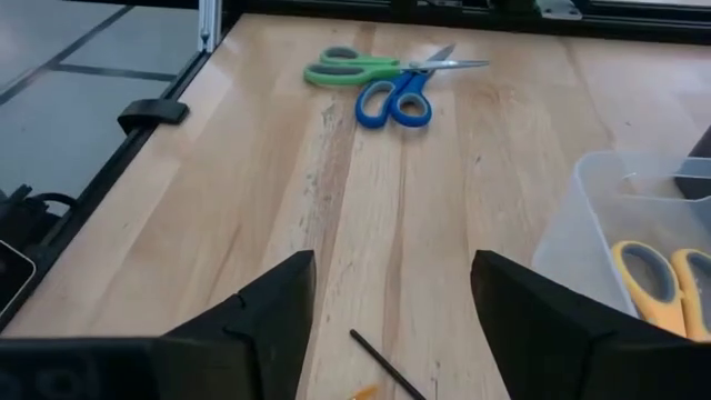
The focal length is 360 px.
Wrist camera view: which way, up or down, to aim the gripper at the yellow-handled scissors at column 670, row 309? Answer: down
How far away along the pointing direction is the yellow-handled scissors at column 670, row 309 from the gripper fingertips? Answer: 77 mm
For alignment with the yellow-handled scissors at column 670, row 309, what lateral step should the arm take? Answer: right by 172 mm
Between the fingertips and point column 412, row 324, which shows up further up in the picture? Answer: the fingertips
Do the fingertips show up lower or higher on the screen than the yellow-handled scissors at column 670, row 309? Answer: higher
